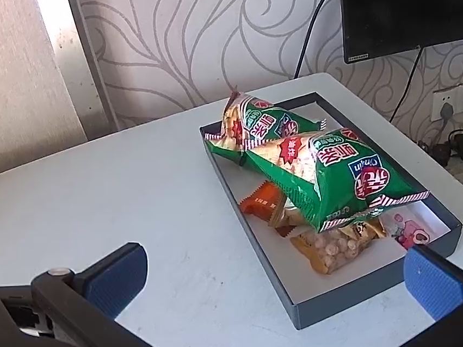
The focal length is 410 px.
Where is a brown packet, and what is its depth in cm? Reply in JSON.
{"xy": [330, 249], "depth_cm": 35.6}
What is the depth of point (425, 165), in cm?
47.3
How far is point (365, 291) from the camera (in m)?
0.326
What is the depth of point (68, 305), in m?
0.075
